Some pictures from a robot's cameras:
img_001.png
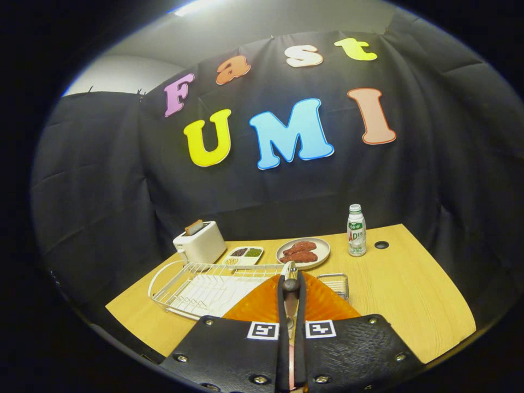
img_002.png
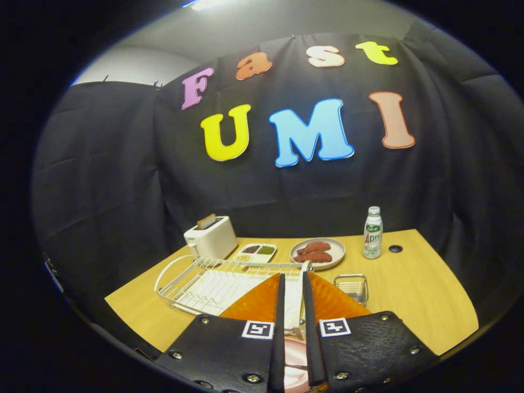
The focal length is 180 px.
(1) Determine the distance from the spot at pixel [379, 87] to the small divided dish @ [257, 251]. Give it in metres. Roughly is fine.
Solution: 0.96 m.
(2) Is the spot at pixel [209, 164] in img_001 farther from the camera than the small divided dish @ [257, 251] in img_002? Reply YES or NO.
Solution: YES.
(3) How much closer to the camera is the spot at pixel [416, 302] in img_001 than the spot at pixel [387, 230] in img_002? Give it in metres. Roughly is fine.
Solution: 0.40 m.
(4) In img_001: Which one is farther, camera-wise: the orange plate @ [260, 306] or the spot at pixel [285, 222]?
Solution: The spot at pixel [285, 222].
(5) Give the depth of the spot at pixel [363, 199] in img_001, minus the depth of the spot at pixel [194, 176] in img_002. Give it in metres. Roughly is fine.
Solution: -0.30 m.
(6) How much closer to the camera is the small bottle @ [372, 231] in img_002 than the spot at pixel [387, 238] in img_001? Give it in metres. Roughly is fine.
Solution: 0.09 m.
